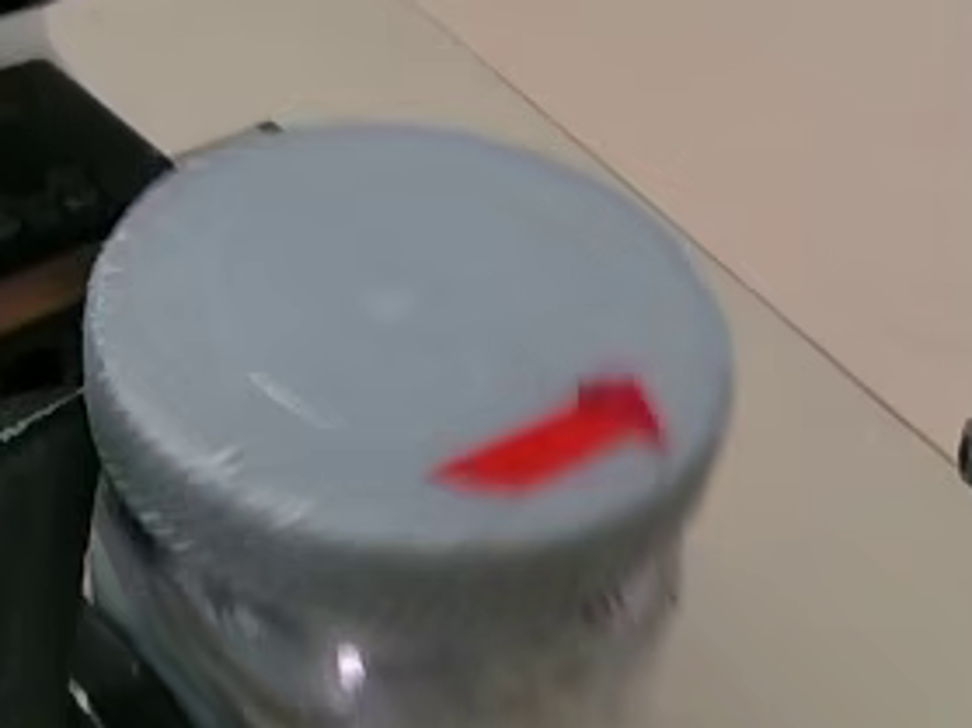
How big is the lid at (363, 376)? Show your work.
Real size ≈ 4.6 cm
Edges: (88, 376), (729, 376)
Size in the image = 729 - 88 = 641 px
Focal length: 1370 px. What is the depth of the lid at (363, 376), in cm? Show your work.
Depth = focal length · real size / size in the image = 1370 · 4.6 / 641 = 9.8 cm
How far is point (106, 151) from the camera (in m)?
0.158
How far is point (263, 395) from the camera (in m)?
0.093
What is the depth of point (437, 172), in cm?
11.7
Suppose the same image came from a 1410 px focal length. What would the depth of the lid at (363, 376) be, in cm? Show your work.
Depth = focal length · real size / size in the image = 1410 · 4.6 / 641 = 10.1 cm
